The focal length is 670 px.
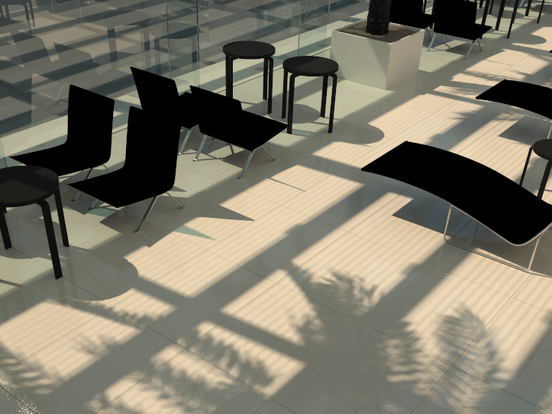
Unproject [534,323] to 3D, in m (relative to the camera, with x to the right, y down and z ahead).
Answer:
(2.09, 0.94, 5.36)

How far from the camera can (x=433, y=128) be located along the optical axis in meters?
8.88

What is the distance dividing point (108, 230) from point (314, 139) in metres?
3.12

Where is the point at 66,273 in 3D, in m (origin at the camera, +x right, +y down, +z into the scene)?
(-1.83, 0.58, 5.72)

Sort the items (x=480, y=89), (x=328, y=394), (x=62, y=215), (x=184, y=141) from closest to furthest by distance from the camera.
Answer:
(x=328, y=394)
(x=62, y=215)
(x=184, y=141)
(x=480, y=89)

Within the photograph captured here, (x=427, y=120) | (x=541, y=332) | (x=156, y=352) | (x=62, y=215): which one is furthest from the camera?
(x=427, y=120)

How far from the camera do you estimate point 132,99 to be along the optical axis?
851 centimetres

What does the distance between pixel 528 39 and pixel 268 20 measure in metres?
5.26

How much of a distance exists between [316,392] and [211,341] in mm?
942

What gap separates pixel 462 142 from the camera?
8.52 meters

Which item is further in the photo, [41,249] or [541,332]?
[41,249]

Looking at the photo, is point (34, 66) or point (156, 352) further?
point (34, 66)

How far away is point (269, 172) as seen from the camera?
7.61 meters

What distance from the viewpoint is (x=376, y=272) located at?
5.92m

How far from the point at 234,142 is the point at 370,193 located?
1579mm

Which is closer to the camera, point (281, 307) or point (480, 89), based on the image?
point (281, 307)

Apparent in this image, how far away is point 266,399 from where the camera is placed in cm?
447

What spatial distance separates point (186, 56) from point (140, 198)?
290 centimetres

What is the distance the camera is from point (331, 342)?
16.5 ft

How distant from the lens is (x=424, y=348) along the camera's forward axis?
5.03m

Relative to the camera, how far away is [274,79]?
10378 millimetres

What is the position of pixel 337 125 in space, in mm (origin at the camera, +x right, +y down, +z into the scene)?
(792, -1023, 8867)

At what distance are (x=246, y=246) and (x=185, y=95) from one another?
3116mm
